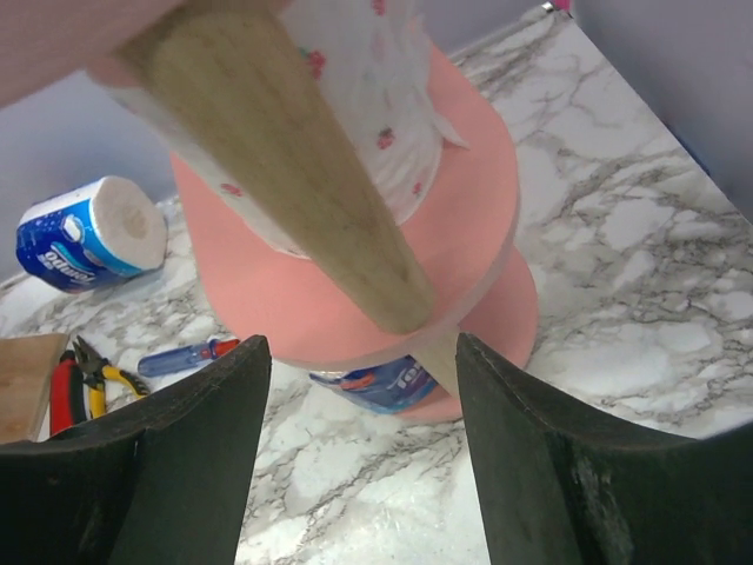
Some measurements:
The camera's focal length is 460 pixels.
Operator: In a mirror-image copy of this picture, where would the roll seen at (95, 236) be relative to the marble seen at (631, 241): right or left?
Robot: right
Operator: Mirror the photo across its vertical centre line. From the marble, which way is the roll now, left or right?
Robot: right
